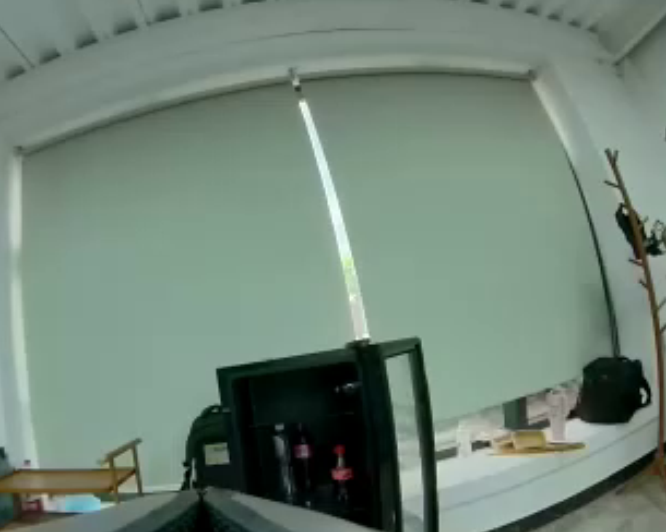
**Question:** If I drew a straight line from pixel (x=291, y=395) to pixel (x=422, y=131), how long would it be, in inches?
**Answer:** It's about 64.2 in.

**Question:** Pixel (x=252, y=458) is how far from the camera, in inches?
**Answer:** 32.0 in, roughly.

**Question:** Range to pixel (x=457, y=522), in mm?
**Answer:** Depth: 1257 mm.

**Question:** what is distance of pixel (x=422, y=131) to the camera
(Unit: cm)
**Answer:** About 195.5 cm.

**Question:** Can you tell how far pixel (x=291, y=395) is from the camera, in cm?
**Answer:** It's 102.9 cm away.

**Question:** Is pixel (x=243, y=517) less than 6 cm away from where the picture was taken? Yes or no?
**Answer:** no

